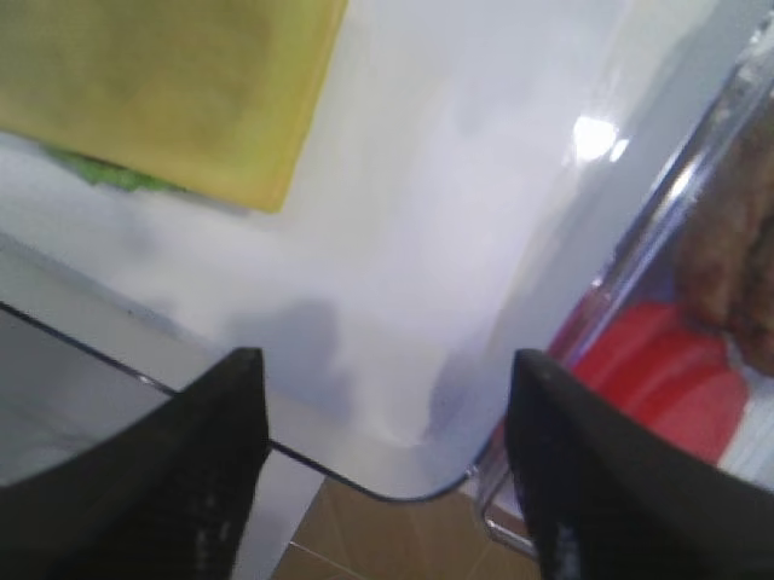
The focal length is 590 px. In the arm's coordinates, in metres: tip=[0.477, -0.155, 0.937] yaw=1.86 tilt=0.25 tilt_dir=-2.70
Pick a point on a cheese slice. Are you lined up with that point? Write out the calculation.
Cheese slice: pixel (191, 93)
Spot straight below the gripper: (397, 303)
Gap right in the image ~ -0.060 m
Gap up in the image ~ 0.070 m
Image right, in the arm's axes = (cos(yaw), sin(yaw)) = (cos(1.86), sin(1.86)) = (-0.285, 0.958)
Image up, in the arm's axes = (-sin(yaw), cos(yaw)) = (-0.958, -0.285)
Move = gap right * image right + gap up * image up = -0.060 * (-0.285, 0.958) + 0.070 * (-0.958, -0.285) = (-0.050, -0.077) m
Goal = tip + move = (0.477, -0.155) + (-0.050, -0.077) = (0.427, -0.232) m
Distance to move = sqrt((-0.050)**2 + (-0.077)**2) = 0.092 m
Lined up (within 0.02 m)? 0.092 >= 0.02, so no
